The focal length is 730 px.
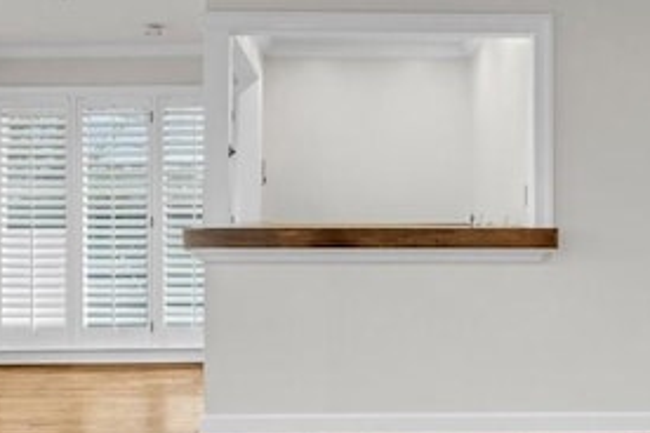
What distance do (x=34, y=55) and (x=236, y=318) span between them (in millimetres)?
3172

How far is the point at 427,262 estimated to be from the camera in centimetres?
376

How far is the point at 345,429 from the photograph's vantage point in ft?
12.3

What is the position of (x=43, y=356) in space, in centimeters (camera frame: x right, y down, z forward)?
(-216, 108, 577)

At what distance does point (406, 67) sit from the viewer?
5999 millimetres

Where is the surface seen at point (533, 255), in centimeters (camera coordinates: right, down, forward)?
(107, 20, 371)

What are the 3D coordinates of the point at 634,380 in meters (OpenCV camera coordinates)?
(1.61, 0.85, 3.72)

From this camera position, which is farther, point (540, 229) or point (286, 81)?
point (286, 81)

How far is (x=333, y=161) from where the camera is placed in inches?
237

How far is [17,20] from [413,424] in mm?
3670

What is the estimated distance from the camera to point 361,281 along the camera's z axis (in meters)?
3.77

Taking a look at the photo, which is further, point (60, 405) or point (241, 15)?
point (60, 405)

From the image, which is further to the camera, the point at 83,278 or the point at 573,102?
the point at 83,278

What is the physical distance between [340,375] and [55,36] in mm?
3390

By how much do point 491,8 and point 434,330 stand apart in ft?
5.55

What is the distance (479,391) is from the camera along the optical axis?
3.76 m

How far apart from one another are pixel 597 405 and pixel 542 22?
201cm

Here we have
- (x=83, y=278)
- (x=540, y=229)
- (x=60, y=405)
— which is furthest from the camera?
(x=83, y=278)

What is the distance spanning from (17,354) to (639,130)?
4.75 m

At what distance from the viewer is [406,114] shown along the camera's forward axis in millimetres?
5998

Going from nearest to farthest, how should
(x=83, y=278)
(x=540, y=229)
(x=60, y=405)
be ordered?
(x=540, y=229) → (x=60, y=405) → (x=83, y=278)

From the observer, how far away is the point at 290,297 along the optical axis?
12.4ft

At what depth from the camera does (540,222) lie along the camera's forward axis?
147 inches
